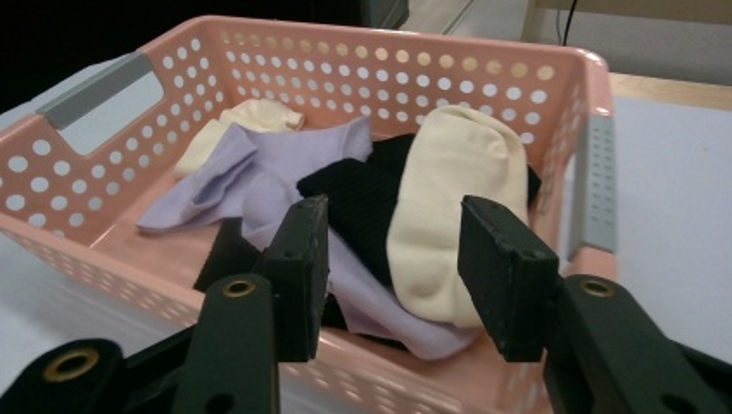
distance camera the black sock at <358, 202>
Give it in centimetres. It's about 18.9 centimetres away.
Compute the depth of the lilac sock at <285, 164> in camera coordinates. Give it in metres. Its depth is about 0.272 metres.
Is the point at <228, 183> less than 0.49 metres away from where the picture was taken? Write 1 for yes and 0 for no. 1
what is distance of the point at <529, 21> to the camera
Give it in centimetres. I'd estimate 132.8 centimetres.
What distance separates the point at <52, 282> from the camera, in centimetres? I'd say 23.3 centimetres.
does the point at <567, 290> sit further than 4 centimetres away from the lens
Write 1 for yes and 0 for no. 1
